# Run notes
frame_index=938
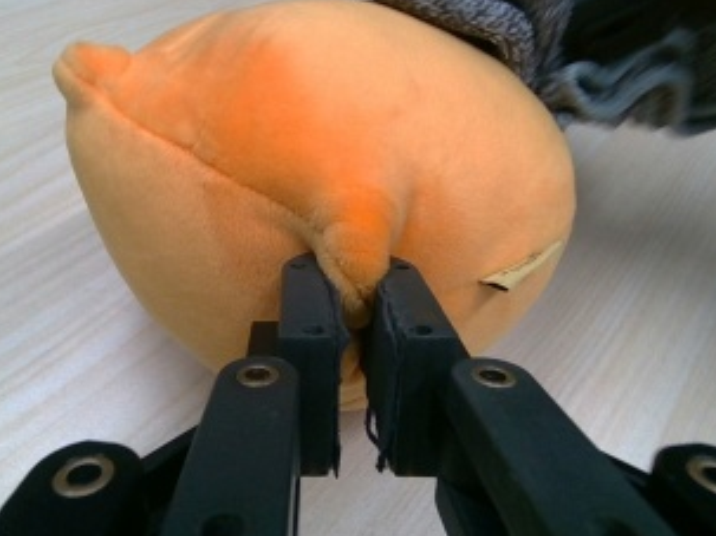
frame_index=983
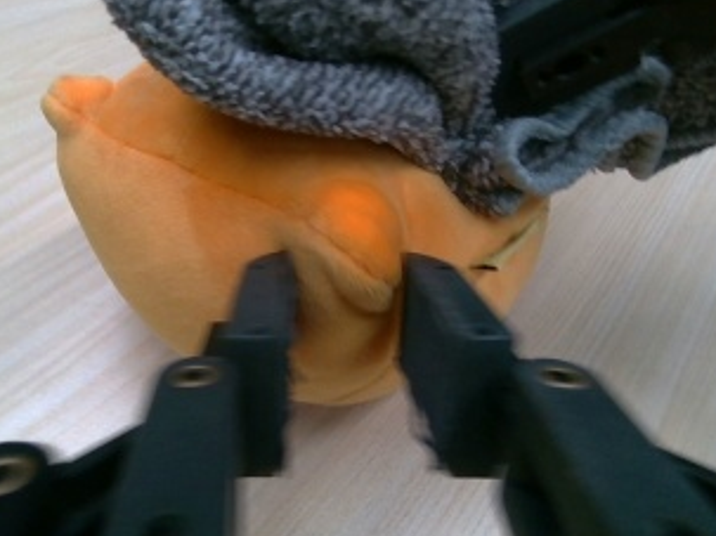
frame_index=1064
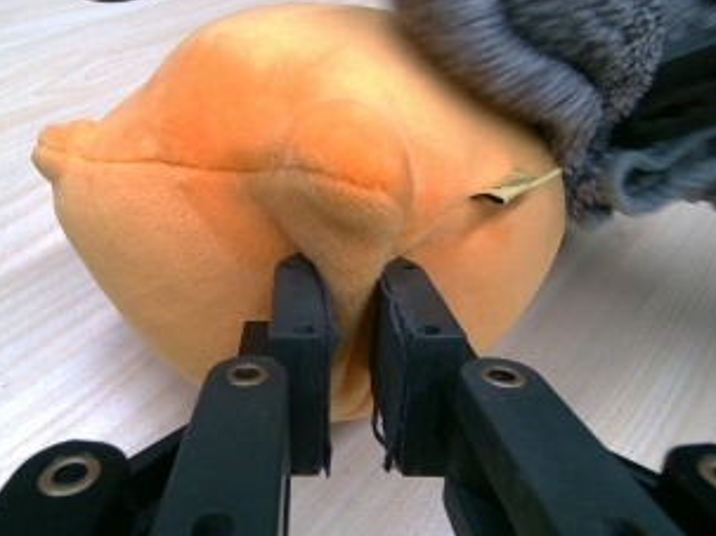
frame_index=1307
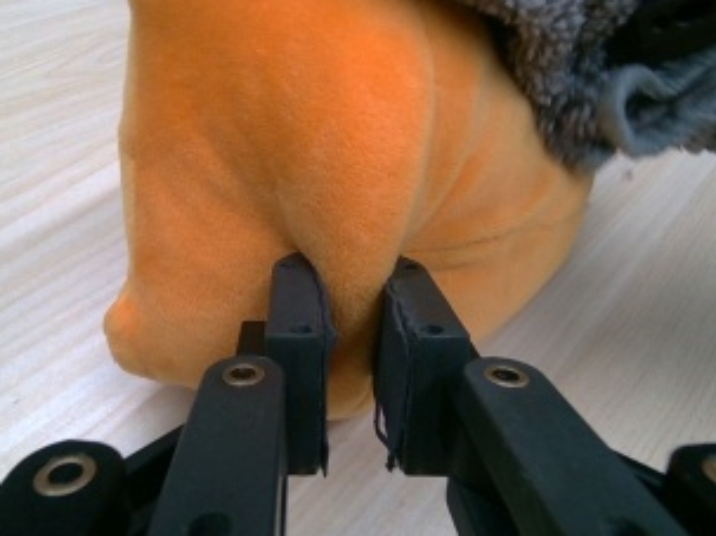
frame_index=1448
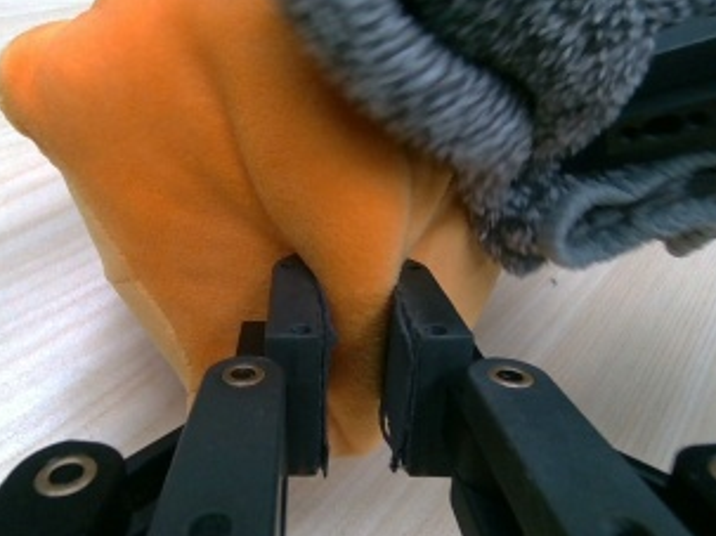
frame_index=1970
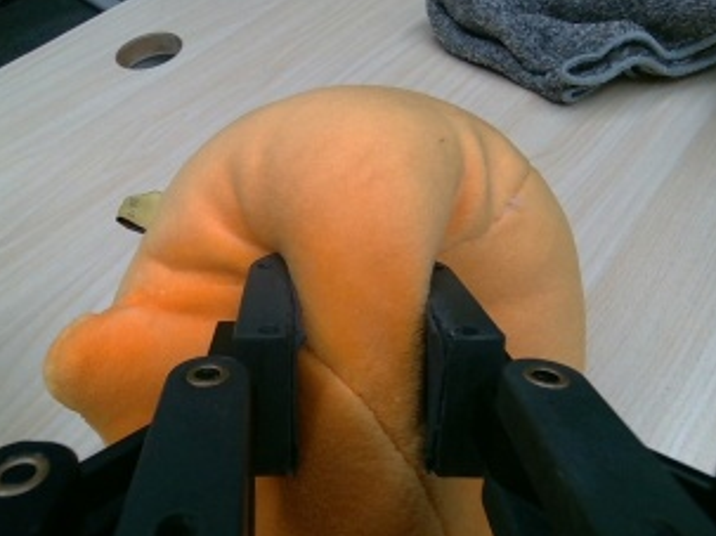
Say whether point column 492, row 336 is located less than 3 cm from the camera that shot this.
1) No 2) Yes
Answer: 1
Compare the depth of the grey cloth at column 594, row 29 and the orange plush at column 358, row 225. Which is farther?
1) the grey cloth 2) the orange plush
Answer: 1
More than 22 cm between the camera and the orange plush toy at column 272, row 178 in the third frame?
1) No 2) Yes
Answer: 1
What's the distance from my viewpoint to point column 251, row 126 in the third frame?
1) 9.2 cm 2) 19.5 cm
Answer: 1
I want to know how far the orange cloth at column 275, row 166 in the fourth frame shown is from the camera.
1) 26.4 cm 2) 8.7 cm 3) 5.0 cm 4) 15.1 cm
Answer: 2
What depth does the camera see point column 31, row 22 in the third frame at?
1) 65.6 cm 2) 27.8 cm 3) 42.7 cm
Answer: 2
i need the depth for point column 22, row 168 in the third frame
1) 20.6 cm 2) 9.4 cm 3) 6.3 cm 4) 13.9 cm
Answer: 1
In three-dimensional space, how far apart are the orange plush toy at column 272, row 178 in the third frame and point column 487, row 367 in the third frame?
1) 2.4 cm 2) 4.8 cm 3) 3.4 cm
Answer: 2
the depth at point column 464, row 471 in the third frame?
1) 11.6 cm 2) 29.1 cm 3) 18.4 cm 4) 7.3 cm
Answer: 4
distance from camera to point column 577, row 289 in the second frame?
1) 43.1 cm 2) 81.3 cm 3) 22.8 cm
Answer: 3
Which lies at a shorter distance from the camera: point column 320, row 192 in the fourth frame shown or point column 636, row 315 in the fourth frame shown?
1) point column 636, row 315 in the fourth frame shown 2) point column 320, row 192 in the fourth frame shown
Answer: 2
